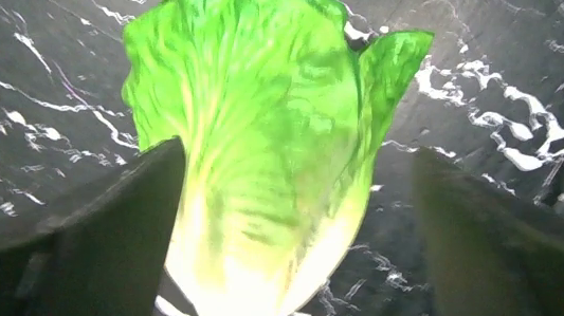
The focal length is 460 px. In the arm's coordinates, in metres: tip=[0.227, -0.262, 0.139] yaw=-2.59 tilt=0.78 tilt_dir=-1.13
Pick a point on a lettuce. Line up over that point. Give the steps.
Lettuce: at (249, 82)
Going straight down, the gripper lands at: (287, 132)
Gap right in the picture ≈ -0.016 m
Gap up in the picture ≈ 0.020 m
Picture right, in the arm's axes = (cos(yaw), sin(yaw)) = (cos(-2.59), sin(-2.59)) = (-0.852, -0.524)
Picture up, in the arm's axes = (-sin(yaw), cos(yaw)) = (0.524, -0.852)
Move = gap right · picture right + gap up · picture up = -0.016 · (-0.852, -0.524) + 0.020 · (0.524, -0.852) = (0.024, -0.009) m
Target = tip + move = (0.227, -0.262) + (0.024, -0.009) = (0.251, -0.271) m
Distance to move = √(0.024² + (-0.009)²) = 0.026 m
Already lined up (within 0.02 m)? 0.026 ≥ 0.02, so no
